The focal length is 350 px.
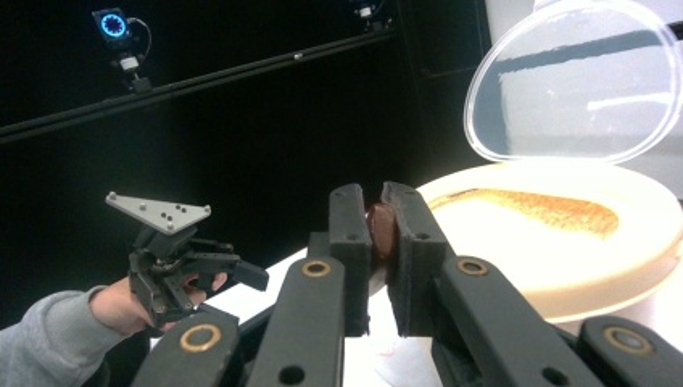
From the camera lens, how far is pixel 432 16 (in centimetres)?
144.6

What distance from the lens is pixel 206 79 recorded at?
3.593 ft

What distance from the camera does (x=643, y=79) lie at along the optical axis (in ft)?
0.767

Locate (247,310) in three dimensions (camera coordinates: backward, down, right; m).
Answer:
(-0.508, 0.169, -0.135)

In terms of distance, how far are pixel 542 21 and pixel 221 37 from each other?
1.044 metres

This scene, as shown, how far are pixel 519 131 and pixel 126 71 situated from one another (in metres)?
1.064

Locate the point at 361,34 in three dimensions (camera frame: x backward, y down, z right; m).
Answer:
(-1.390, -0.636, 0.086)

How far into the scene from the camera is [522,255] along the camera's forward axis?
0.230m

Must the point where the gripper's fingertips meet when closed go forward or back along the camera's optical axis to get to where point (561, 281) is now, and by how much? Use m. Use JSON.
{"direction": "forward", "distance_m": 0.065}

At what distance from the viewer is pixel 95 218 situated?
1011 millimetres

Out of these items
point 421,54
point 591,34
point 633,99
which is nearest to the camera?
point 633,99

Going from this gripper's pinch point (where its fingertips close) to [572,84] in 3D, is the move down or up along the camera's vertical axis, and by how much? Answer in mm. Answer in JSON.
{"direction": "up", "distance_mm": 95}

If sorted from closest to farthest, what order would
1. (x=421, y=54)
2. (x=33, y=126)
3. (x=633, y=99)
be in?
(x=633, y=99) < (x=33, y=126) < (x=421, y=54)

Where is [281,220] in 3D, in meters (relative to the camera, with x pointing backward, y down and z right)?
(-1.334, 0.099, -0.224)

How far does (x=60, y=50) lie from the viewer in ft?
2.989

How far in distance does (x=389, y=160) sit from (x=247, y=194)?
649 mm

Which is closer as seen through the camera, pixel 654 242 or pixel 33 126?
pixel 654 242

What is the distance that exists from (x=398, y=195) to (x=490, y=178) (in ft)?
0.824

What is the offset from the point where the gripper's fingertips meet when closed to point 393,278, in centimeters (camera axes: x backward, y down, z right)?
(2.3, 1.3, 0.5)

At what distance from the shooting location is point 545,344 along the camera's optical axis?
51 mm

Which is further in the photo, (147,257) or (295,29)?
(295,29)

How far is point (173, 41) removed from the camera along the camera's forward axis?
3.398ft

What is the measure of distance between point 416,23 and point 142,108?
110.9cm

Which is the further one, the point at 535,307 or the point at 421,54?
the point at 421,54

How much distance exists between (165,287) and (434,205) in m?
0.270

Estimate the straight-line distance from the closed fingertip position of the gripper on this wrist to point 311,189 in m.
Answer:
1.272

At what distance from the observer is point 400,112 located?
154.1 centimetres
